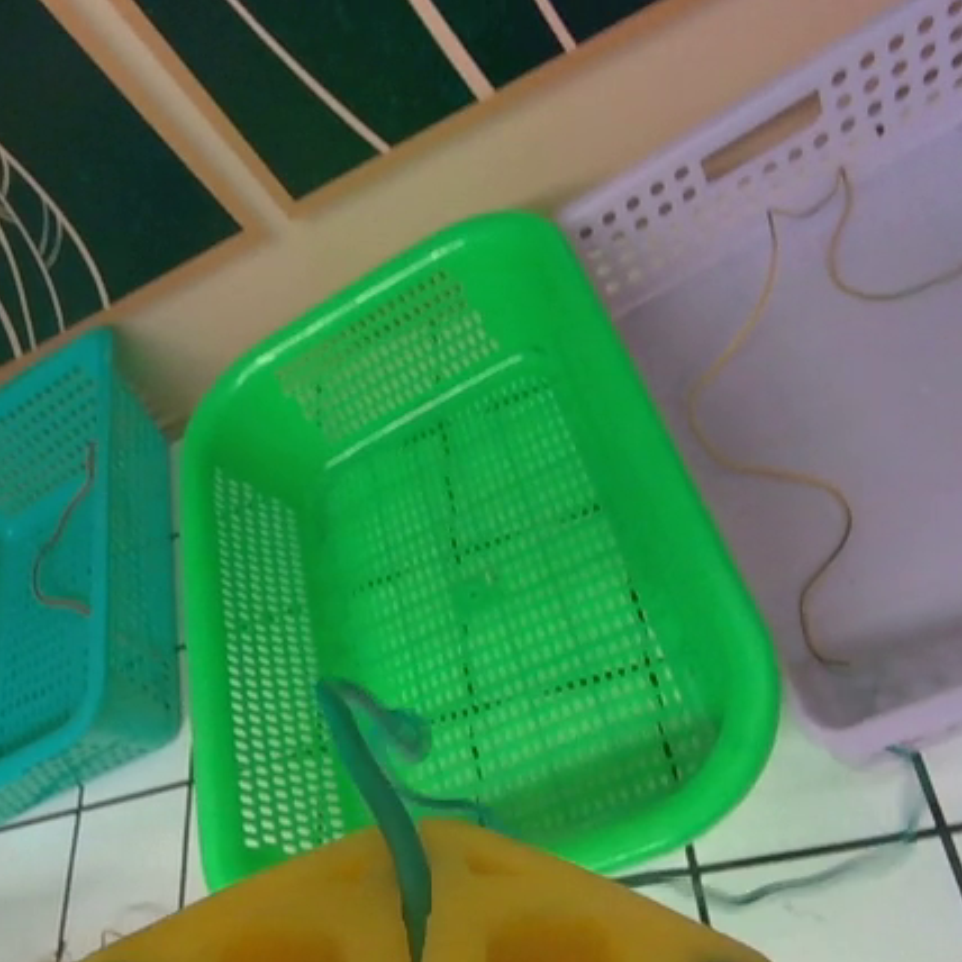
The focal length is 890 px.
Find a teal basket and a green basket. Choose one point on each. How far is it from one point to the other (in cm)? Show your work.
Teal basket: at (7, 673), depth ≈ 70.8 cm
Green basket: at (443, 513), depth ≈ 55.3 cm
Gap across the image ≈ 36.2 cm
Depth gap = 70.8 − 55.3 = 15.5 cm
Distance = √(gap across the image² + depth gap²) = √(36.2² + 15.5²) = 39.4 cm
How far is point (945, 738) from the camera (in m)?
0.36
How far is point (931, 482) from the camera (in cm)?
41.2
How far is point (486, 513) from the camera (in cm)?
53.5
